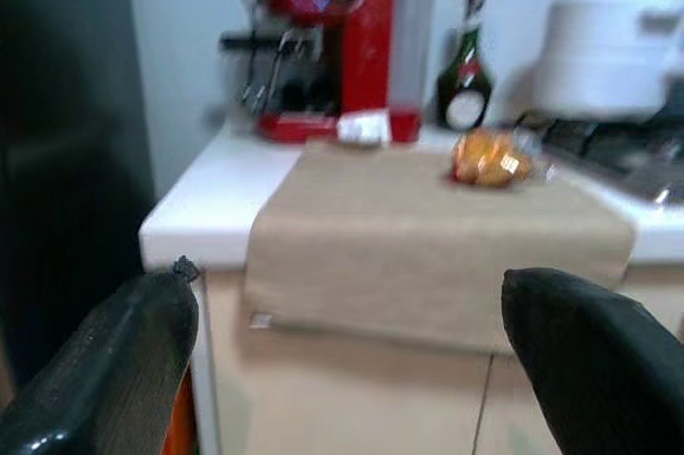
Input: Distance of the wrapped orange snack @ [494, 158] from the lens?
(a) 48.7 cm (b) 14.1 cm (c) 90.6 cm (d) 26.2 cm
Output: (a)
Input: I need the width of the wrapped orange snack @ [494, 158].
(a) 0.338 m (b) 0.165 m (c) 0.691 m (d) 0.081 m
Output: (d)
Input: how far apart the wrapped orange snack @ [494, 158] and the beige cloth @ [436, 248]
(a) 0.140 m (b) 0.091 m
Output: (a)
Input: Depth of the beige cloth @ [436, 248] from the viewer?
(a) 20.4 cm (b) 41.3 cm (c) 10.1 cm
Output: (b)
